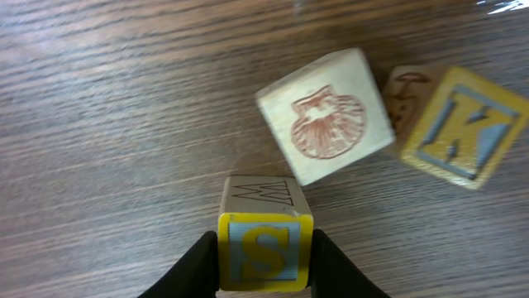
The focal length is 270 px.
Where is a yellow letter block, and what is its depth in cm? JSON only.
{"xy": [265, 218], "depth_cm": 8.1}
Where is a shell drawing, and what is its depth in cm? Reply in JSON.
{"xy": [327, 129], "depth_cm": 7.5}
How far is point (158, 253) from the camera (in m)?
0.119
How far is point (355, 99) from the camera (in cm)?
7.3
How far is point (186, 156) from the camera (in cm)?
10.7
